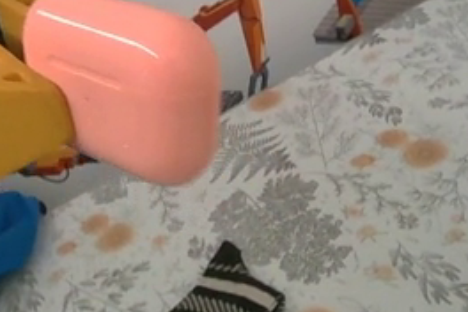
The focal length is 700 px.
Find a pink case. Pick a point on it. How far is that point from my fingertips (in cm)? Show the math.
Where the fingertips would meet: pixel (171, 311), depth ≈ 9.4 cm
Pink case: pixel (135, 68), depth ≈ 16.0 cm
Forward = object depth − fingertip depth = 16.0 − 9.4 = 6.6 cm
Right of the fingertips ≈ -0.8 cm
Down from the fingertips ≈ -3.2 cm
Total distance = √(forward² + right² + down²) = √(6.6² + (-0.8)² + (-3.2)²) = 7.4 cm
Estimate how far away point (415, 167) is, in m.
0.624
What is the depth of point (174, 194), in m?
0.725
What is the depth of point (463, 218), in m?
0.553
